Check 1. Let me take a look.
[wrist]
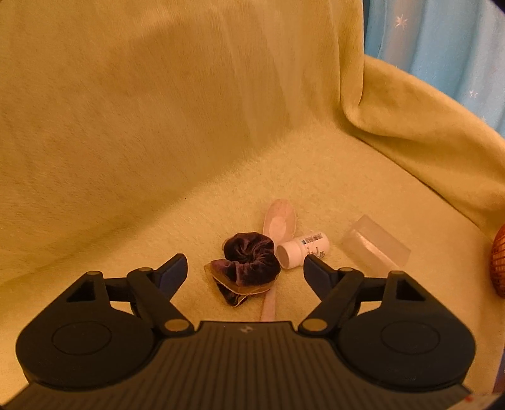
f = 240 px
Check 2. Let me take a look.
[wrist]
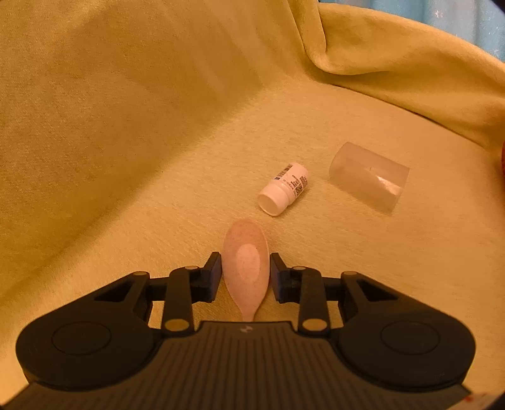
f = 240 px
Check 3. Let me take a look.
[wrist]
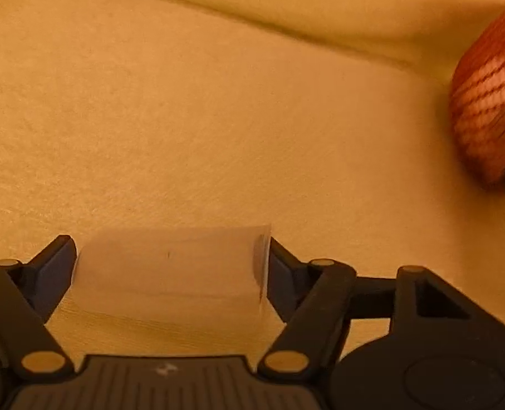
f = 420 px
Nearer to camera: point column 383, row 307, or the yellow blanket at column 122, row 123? point column 383, row 307
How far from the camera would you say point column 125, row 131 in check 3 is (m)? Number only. 0.256
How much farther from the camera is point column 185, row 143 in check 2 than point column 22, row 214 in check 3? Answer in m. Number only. 0.063
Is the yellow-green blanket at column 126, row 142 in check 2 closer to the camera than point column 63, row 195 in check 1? no
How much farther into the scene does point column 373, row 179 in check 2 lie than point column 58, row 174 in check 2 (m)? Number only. 0.041
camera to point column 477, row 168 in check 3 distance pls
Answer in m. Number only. 0.311
